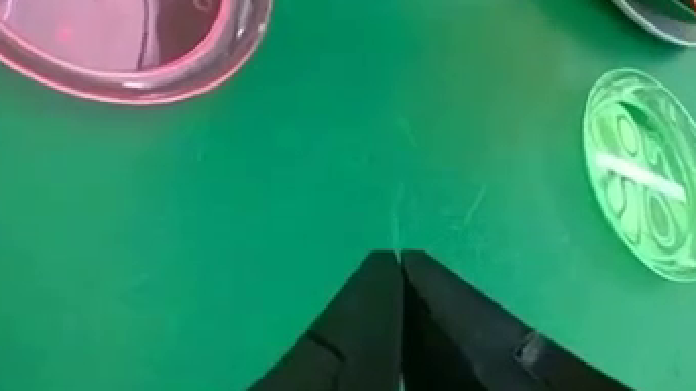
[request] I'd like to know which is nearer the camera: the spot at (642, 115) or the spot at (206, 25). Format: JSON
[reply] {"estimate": "spot at (206, 25)"}
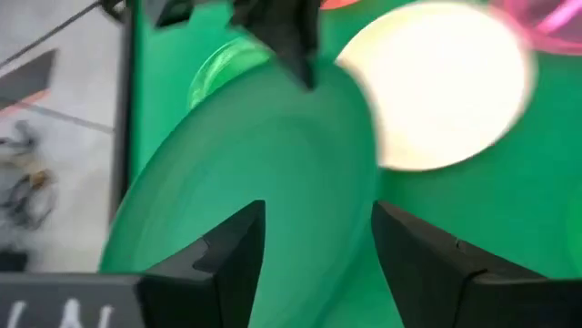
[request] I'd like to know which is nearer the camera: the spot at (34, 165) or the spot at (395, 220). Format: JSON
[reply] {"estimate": "spot at (395, 220)"}
